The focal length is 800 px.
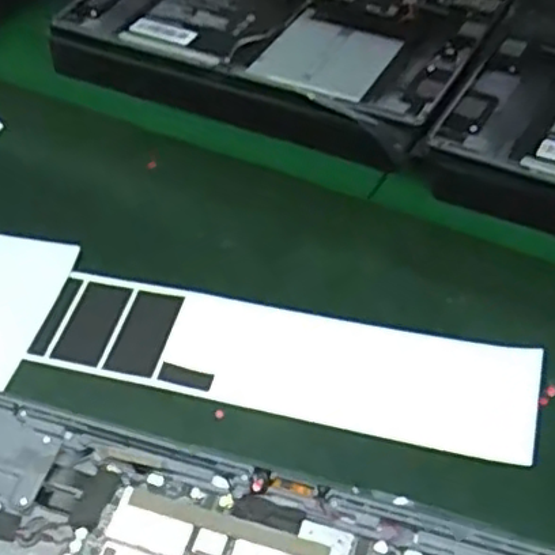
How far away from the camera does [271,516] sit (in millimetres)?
277

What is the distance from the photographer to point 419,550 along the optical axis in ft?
0.884

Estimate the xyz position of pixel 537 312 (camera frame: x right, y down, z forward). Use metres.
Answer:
(0.118, 0.016, 0.373)

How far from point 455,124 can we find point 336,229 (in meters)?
0.092

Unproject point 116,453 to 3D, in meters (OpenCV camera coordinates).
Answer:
(-0.061, 0.067, 0.294)

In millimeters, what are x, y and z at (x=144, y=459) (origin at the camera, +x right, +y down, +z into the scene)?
(-50, 68, 292)

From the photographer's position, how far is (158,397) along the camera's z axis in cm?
34.7

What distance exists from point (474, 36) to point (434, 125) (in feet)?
0.334

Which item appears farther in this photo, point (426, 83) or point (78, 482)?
point (426, 83)

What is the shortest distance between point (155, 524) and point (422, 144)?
25.4 cm

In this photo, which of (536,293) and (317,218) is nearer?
(536,293)

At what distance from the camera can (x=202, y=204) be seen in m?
0.426

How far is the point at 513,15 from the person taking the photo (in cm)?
52.8

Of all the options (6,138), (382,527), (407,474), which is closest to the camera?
(382,527)

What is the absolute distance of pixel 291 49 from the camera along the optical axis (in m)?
0.499

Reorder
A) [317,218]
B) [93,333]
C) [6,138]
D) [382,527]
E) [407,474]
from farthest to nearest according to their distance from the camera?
[6,138] → [317,218] → [93,333] → [407,474] → [382,527]

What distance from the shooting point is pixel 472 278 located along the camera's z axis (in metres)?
0.388

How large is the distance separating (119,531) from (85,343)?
0.114 m

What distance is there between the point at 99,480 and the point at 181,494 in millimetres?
31

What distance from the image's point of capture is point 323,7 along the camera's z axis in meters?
0.541

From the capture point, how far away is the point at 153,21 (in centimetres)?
53.1

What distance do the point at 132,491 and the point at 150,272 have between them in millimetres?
137

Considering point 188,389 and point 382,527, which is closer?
point 382,527
